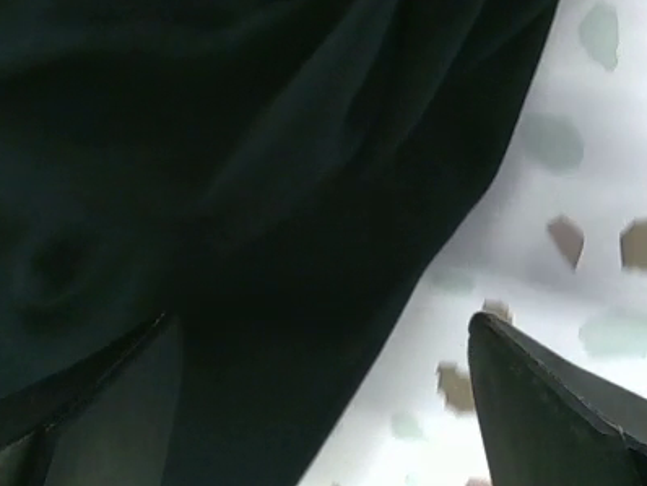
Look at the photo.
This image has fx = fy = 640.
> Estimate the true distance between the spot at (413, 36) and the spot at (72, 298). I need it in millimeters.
approximately 112 mm
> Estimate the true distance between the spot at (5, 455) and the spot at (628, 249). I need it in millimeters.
approximately 135 mm
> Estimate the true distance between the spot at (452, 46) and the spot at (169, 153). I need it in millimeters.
approximately 70 mm
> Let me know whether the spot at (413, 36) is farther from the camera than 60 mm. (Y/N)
Y
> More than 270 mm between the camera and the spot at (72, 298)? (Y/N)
N
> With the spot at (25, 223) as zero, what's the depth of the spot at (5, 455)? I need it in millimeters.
approximately -99 mm
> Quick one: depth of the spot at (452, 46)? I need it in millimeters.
approximately 135 mm
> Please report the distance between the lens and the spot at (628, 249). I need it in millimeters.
approximately 150 mm
